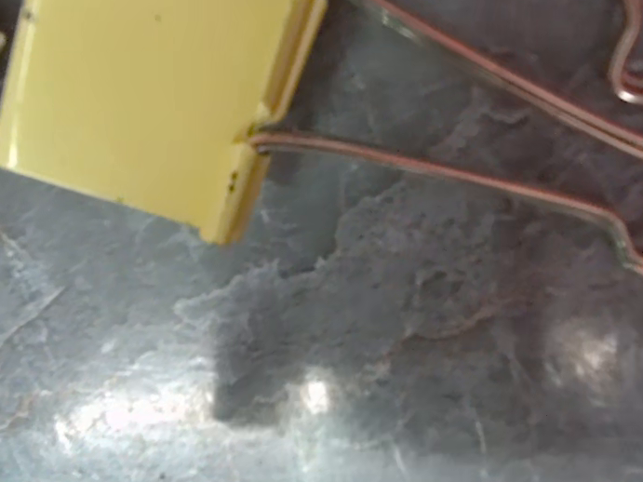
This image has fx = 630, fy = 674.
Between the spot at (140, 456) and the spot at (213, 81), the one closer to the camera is the spot at (213, 81).
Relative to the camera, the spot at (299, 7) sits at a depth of 0.08 m.
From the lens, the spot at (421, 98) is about 0.10 m away.
